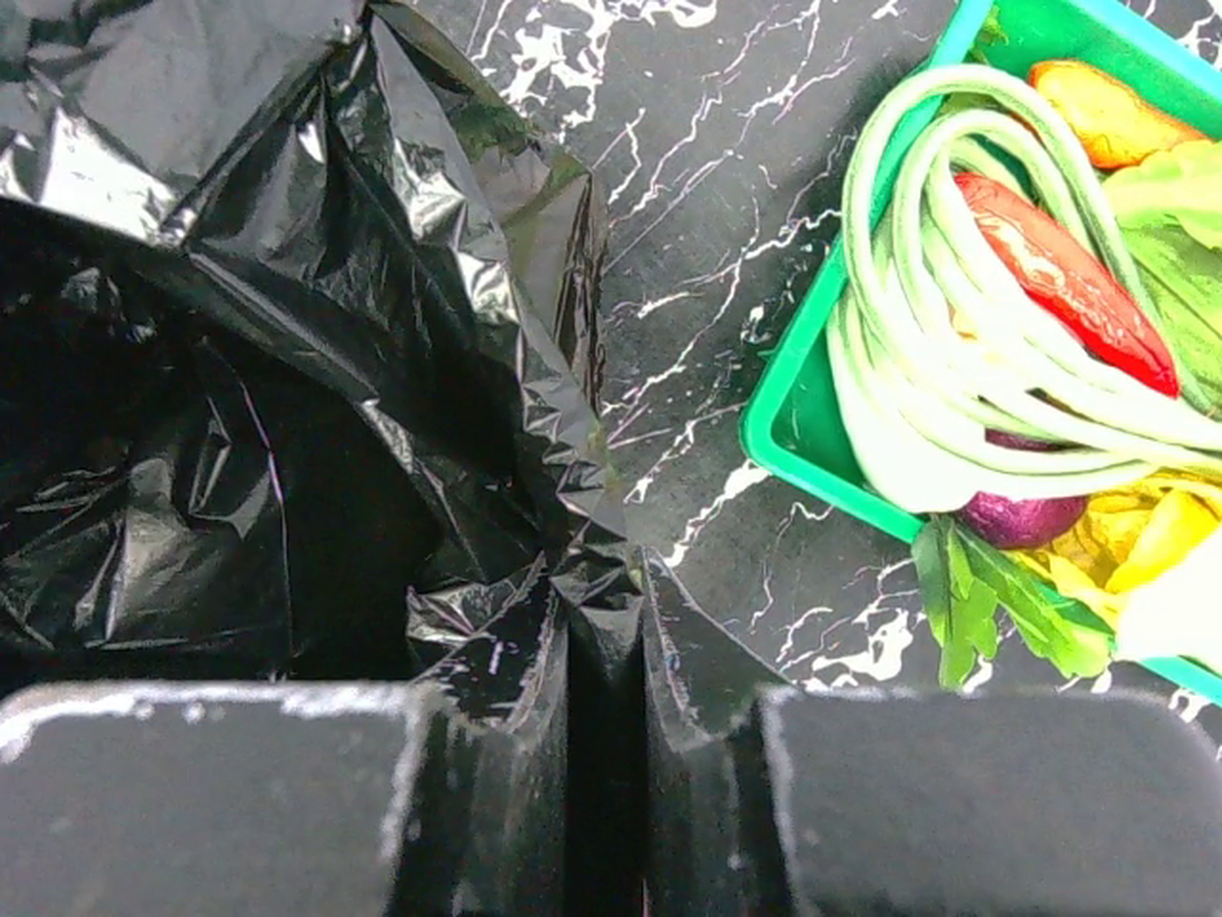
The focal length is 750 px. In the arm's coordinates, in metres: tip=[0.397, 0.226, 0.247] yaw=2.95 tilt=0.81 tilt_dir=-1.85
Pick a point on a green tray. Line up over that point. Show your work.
Green tray: pixel (1121, 52)
Going straight down, the gripper lands at: (609, 564)
Gap right in the picture: about 0.242 m
Gap up in the picture: about 0.188 m
Picture right, in the arm's axes = (cos(yaw), sin(yaw)) = (cos(2.95), sin(2.95)) = (-0.982, 0.190)
Picture up, in the arm's axes = (-sin(yaw), cos(yaw)) = (-0.190, -0.982)
Move = gap right * picture right + gap up * picture up = 0.242 * (-0.982, 0.190) + 0.188 * (-0.190, -0.982) = (-0.273, -0.139) m
Target = tip + move = (0.397, 0.226) + (-0.273, -0.139) = (0.124, 0.087) m
Distance to move = sqrt((-0.273)^2 + (-0.139)^2) = 0.306 m
Already lined up (within 0.02 m)? 0.306 >= 0.02, so no
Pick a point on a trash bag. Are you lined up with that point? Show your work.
Trash bag: pixel (273, 182)
Going straight down, the gripper lands at: (609, 564)
Gap right in the picture: about -0.043 m
Gap up in the picture: about 0.056 m
Picture right, in the arm's axes = (cos(yaw), sin(yaw)) = (cos(2.95), sin(2.95)) = (-0.982, 0.190)
Picture up, in the arm's axes = (-sin(yaw), cos(yaw)) = (-0.190, -0.982)
Move = gap right * picture right + gap up * picture up = -0.043 * (-0.982, 0.190) + 0.056 * (-0.190, -0.982) = (0.032, -0.063) m
Target = tip + move = (0.397, 0.226) + (0.032, -0.063) = (0.429, 0.163) m
Distance to move = sqrt(0.032^2 + (-0.063)^2) = 0.071 m
Lined up (within 0.02 m)? 0.071 >= 0.02, so no
